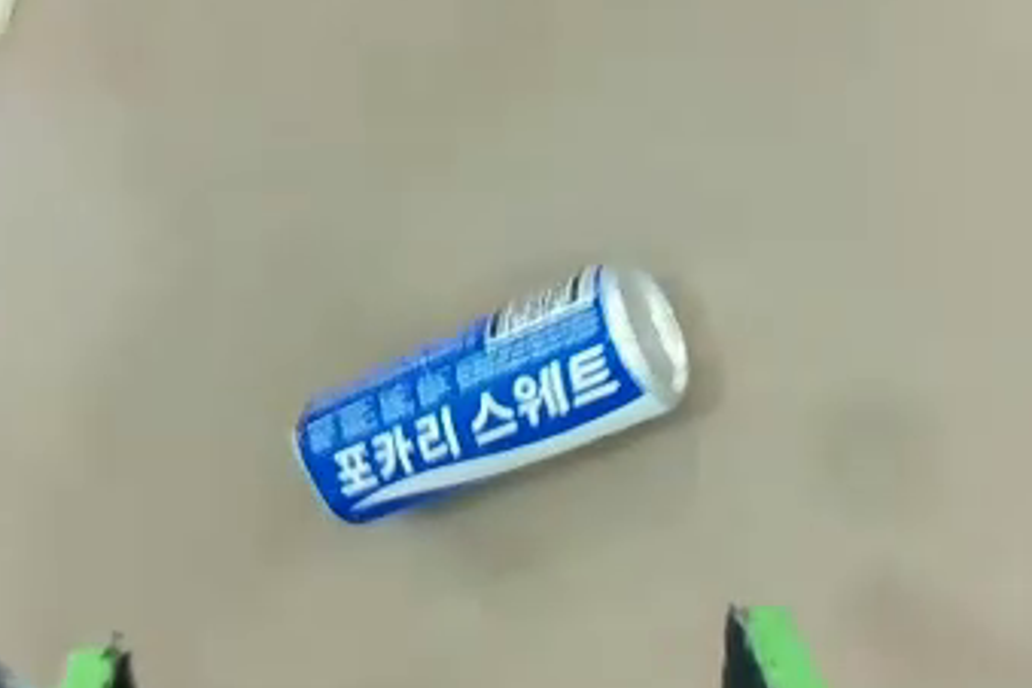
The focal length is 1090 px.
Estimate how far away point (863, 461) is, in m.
0.33
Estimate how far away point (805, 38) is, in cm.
35.5
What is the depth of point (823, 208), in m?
0.34
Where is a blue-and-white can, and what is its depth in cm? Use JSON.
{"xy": [573, 363], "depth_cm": 33.1}
